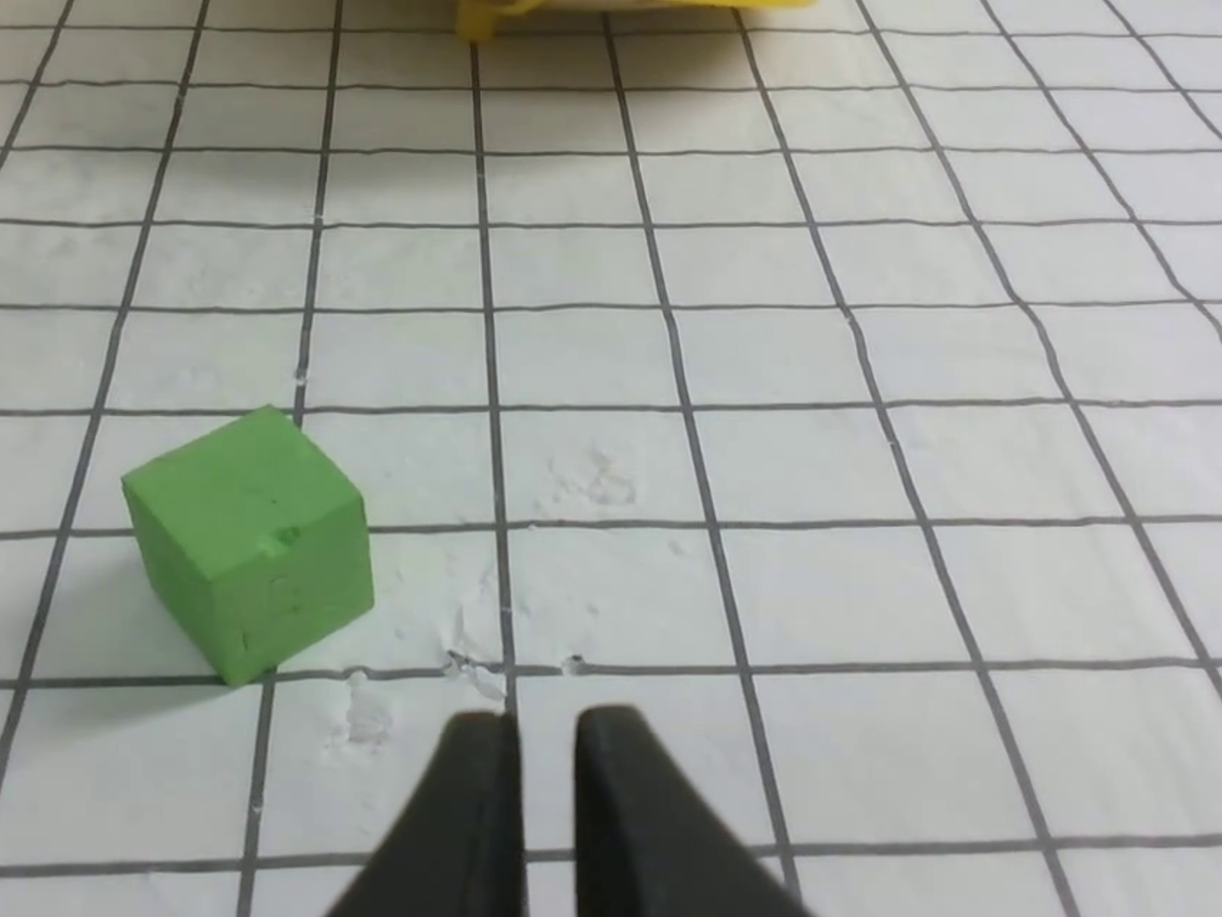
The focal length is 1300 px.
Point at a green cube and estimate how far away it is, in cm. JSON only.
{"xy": [251, 558], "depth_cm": 23.9}
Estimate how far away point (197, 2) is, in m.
0.485
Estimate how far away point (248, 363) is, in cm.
33.6
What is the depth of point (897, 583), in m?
0.283
